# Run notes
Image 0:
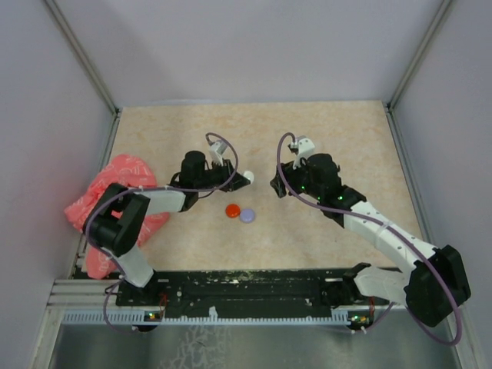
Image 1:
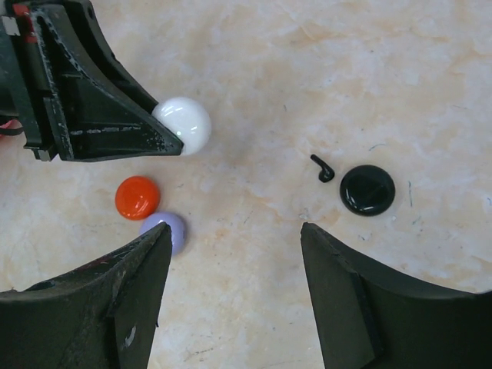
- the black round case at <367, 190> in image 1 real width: 4.7 cm
